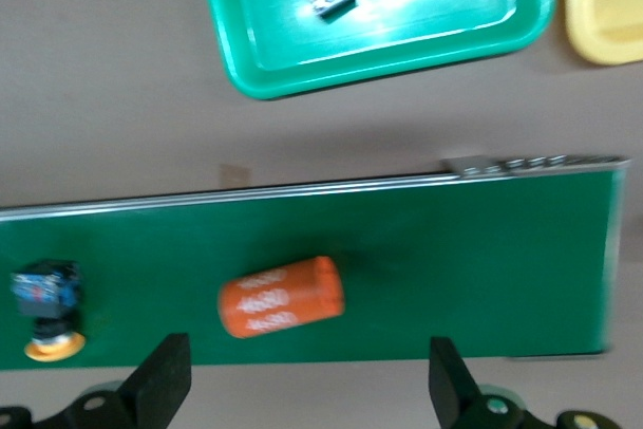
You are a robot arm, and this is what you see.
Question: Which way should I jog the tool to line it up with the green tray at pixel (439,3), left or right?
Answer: Right

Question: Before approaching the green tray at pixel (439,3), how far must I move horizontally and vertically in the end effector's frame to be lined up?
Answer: Right: 9.1 cm / up: 19.4 cm

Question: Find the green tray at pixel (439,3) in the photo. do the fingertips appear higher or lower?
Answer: Lower

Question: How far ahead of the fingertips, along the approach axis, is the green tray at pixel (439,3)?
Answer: Around 17.9 cm

